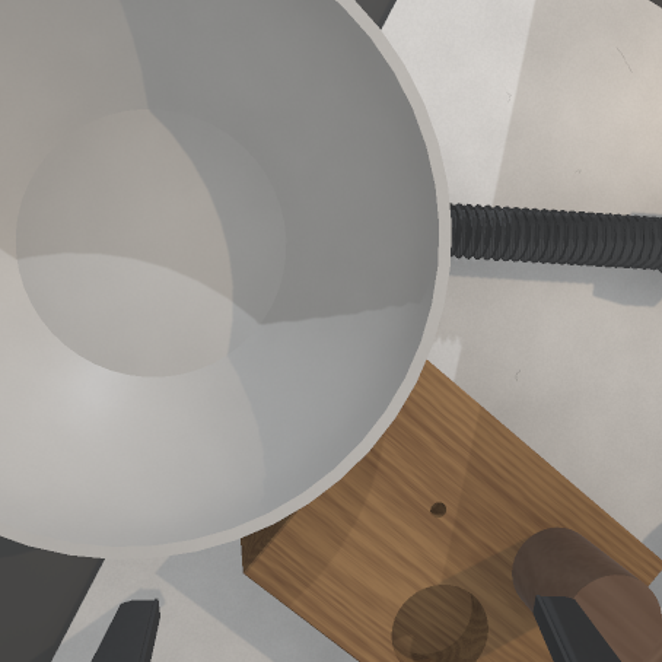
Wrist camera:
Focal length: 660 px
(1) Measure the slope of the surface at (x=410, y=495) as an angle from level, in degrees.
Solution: 0
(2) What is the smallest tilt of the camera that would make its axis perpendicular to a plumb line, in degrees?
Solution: 79
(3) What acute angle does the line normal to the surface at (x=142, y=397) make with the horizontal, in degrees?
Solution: 50
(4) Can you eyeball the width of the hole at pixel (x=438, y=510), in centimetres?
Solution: 0.4
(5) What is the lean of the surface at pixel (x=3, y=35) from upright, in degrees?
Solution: 34
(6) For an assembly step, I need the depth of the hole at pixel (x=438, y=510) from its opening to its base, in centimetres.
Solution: 0.7
